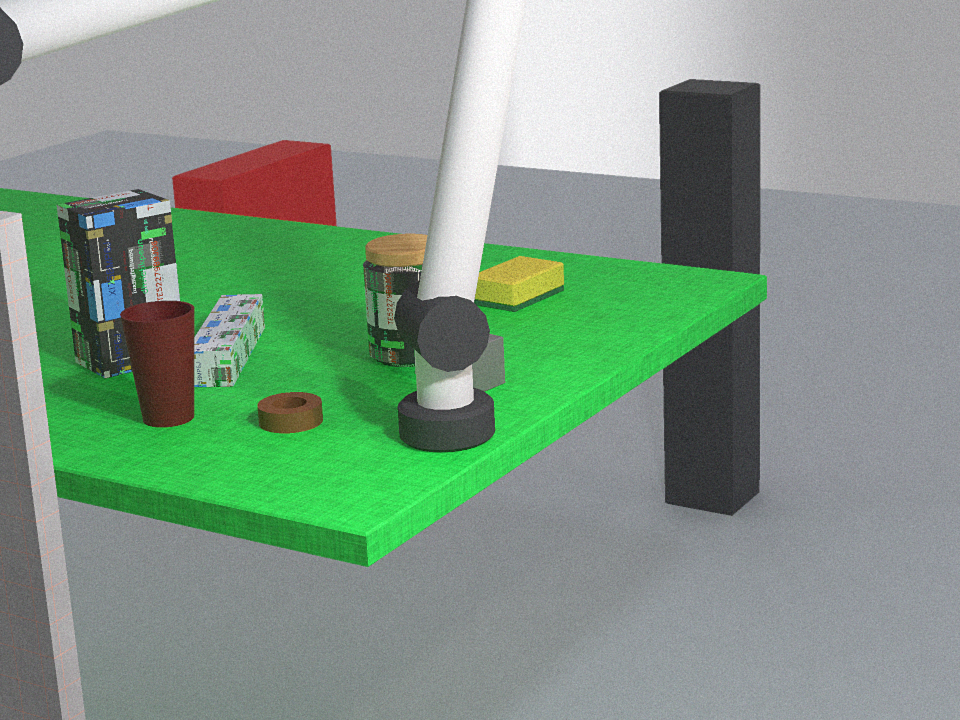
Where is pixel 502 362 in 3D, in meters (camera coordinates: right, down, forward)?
(0.022, 0.002, 1.802)

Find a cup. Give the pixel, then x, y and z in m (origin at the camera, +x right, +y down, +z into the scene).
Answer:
[162,359], at (-0.291, 0.000, 1.711)

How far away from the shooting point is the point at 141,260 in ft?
6.15

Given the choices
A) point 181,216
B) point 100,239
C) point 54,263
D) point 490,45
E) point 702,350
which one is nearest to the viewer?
point 490,45

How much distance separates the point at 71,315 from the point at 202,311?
0.21m

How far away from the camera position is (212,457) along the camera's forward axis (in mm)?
1659

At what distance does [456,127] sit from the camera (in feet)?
5.20

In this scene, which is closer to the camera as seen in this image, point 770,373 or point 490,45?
point 490,45

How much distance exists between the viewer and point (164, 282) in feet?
6.22

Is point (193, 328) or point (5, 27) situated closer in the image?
point (5, 27)

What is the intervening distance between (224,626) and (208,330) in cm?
159.2

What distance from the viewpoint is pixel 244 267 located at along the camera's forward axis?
225.8 centimetres

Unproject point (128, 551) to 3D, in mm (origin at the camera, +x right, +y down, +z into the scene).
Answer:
(-702, 382, 3722)

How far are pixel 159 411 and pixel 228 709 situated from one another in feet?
4.81

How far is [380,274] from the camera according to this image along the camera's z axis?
1842mm

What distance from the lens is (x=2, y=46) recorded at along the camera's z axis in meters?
1.39

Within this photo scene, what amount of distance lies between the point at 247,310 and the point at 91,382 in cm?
18.2

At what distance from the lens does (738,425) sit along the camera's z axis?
370.9 centimetres
